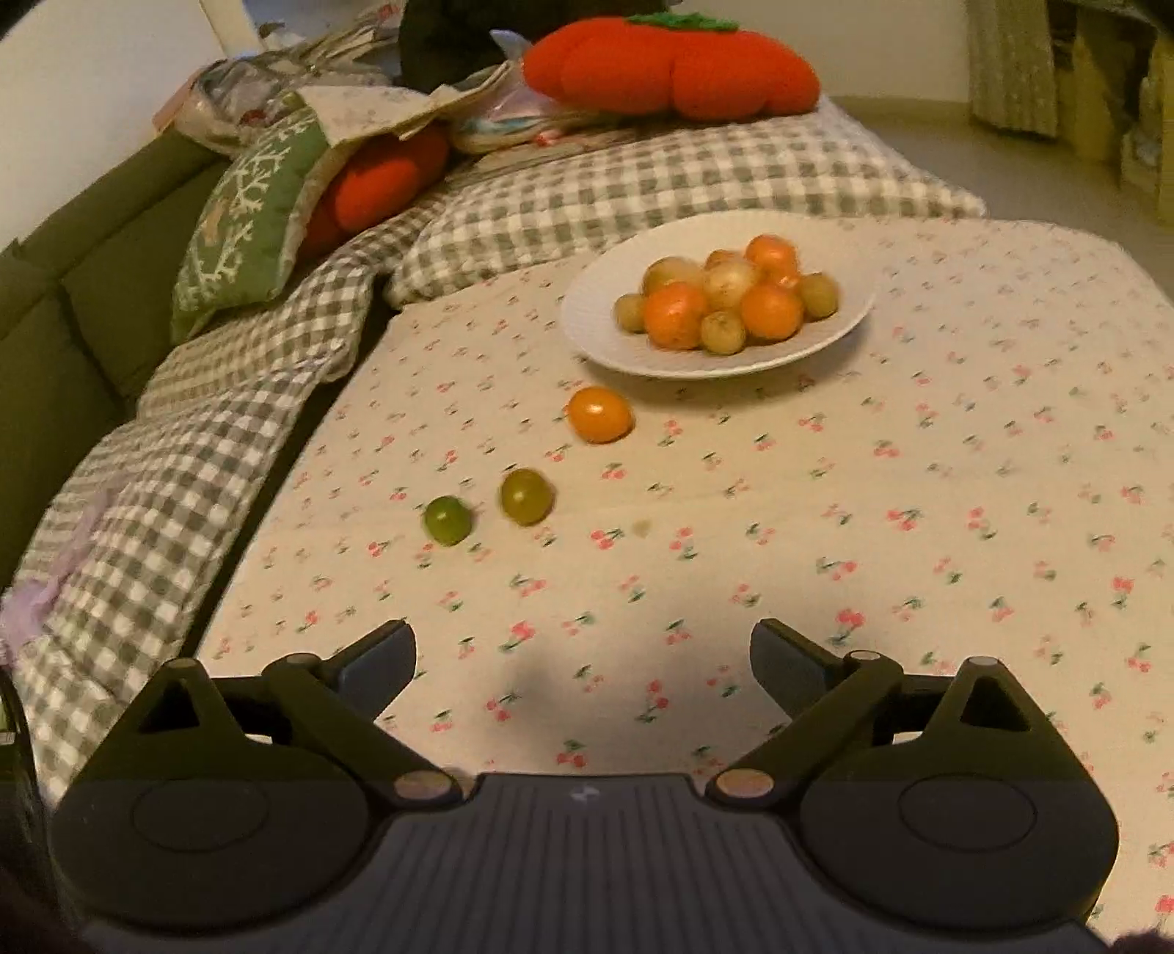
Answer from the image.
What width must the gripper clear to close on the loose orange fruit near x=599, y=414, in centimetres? approximately 3.5cm
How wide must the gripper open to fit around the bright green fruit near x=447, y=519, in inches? approximately 1.1in
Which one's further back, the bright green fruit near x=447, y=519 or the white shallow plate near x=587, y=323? the white shallow plate
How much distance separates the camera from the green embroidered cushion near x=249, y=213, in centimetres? approximately 48.7cm
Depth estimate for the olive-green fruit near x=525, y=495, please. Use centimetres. approximately 28.6cm
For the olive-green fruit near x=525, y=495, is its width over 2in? no
